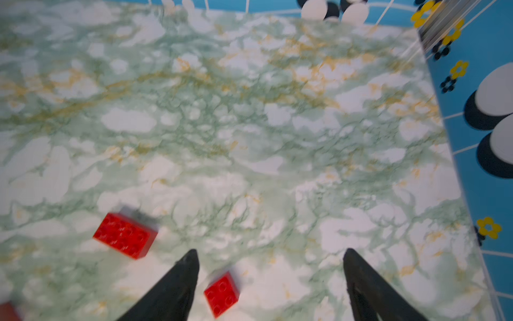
What vertical jog, in the end effector's frame, puts the fingertips in line with the smaller red brick at (221,293)? Report lengths in mm. Answer in JSON. Positive means up. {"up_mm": -150}
Fingertips to the small brick at (120,232): how far? Report lengths in mm. Answer in JSON. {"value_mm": 233}
Measure the sideways offset of the smaller red brick at (221,293) from the jaws. Report lengths in mm. Answer in JSON. Use signs: + is right. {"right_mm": -56}
Along the gripper's pointing direction, would the smaller red brick at (221,293) lie beyond a 92 mm advance? Answer in JSON. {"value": false}
